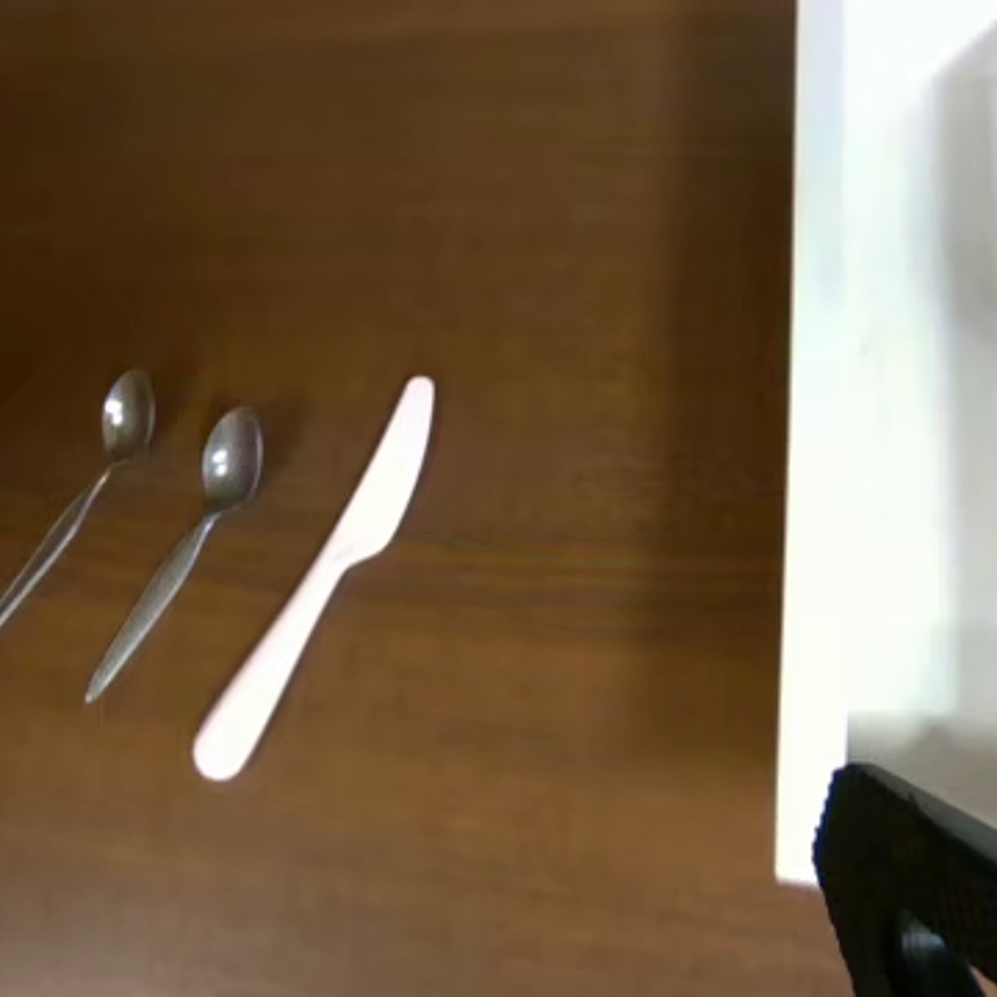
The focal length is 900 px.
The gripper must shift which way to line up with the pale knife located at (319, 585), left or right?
left
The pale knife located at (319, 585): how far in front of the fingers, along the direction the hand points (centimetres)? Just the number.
22.9
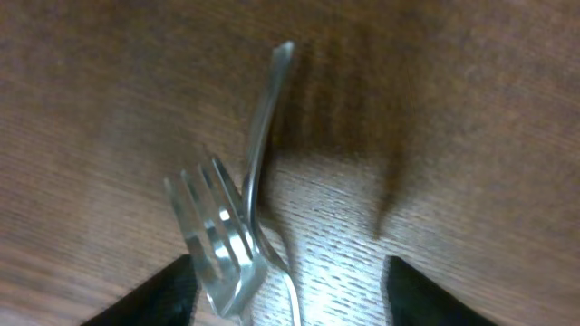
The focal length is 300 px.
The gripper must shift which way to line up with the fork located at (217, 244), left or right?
left
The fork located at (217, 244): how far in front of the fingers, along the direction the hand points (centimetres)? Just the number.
1.3
